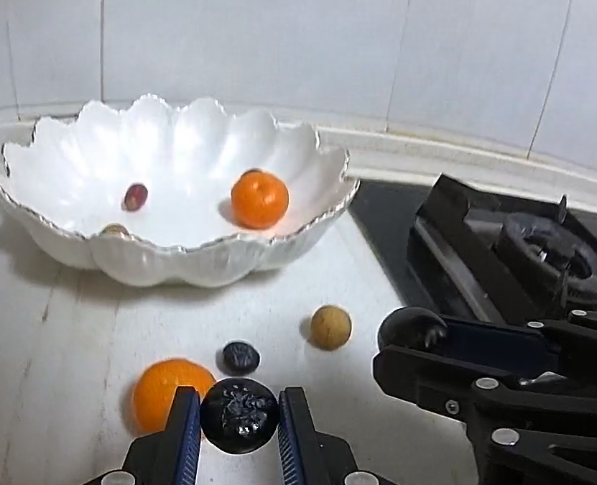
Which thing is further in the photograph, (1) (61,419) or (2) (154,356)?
(2) (154,356)

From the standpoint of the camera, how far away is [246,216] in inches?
13.83

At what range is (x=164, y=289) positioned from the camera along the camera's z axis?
0.971 ft

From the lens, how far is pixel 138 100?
16.89 inches

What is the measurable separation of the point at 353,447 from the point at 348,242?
0.206 m

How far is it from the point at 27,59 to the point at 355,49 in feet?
1.214

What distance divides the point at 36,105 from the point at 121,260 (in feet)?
1.068

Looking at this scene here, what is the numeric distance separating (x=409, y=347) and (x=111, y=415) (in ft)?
0.511

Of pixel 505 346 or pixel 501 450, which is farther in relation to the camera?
pixel 505 346

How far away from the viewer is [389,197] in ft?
1.562

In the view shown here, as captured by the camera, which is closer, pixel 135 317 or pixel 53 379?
pixel 53 379

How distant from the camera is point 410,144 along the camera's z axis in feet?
1.794

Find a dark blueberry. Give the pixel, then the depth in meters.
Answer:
(241, 417), 0.112 meters

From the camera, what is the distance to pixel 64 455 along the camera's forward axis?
0.177m

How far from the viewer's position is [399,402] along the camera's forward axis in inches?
9.85

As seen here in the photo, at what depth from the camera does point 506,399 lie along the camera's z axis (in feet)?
0.358

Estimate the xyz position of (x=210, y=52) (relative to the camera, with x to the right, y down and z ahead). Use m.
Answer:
(-0.090, -0.210, 0.447)

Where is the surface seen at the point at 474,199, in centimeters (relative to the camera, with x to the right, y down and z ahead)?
(16.4, -4.2, 38.9)
